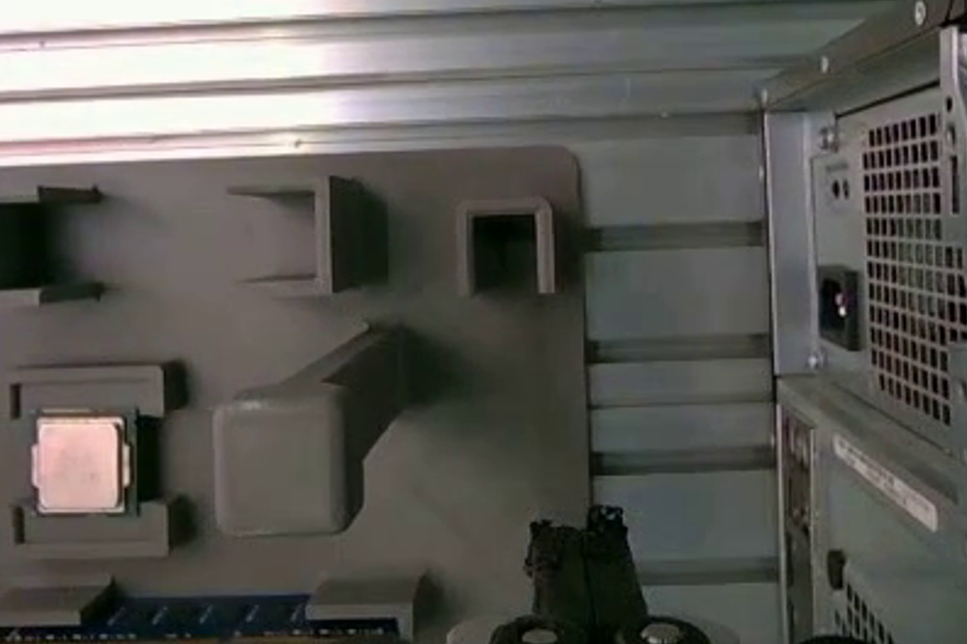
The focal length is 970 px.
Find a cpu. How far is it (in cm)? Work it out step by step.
Location: (81, 459)
Opposite edges: (32, 464), (130, 464)
Apparent span = 130 − 32 = 98 px
Actual span ≈ 3.3 cm
Distance = focal length × actual span ÷ apparent span = 970 × 3.3 ÷ 98 = 32.7 cm
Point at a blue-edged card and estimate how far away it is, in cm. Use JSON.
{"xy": [162, 628], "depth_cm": 31.8}
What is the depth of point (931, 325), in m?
0.231
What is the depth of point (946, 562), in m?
0.190
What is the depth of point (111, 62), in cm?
35.3
